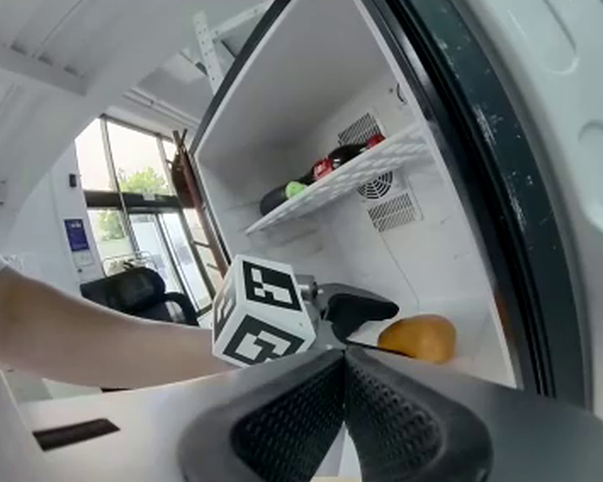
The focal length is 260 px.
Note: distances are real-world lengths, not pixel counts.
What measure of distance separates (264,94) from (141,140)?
19.485 ft

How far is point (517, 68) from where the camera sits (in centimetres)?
7.4

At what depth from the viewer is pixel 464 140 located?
9.4 cm

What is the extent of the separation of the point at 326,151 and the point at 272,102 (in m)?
0.159

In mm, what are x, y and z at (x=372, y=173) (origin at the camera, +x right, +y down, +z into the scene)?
(96, -91, 330)

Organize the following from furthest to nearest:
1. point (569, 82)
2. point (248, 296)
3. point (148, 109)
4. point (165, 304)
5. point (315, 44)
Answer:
1. point (148, 109)
2. point (165, 304)
3. point (315, 44)
4. point (248, 296)
5. point (569, 82)

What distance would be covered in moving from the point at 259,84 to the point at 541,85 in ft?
0.990

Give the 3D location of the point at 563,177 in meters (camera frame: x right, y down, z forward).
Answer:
(0.114, -0.027, 0.076)

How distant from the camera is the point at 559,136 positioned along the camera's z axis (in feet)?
0.237

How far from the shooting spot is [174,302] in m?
1.037

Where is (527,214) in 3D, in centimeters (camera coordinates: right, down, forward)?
(9.3, -1.0, 8.1)

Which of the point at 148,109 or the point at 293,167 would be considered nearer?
the point at 293,167

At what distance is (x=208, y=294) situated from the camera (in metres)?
5.377

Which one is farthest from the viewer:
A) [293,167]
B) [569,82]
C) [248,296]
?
[293,167]

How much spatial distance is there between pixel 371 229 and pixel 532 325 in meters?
0.366

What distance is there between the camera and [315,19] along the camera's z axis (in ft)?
0.668

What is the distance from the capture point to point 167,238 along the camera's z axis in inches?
191.93

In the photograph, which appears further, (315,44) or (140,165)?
(140,165)

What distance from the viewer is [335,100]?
0.387 metres

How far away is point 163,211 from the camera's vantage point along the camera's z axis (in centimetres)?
497.6

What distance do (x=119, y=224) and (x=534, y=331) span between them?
5027 mm

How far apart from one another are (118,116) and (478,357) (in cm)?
602.4

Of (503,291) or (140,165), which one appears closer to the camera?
(503,291)
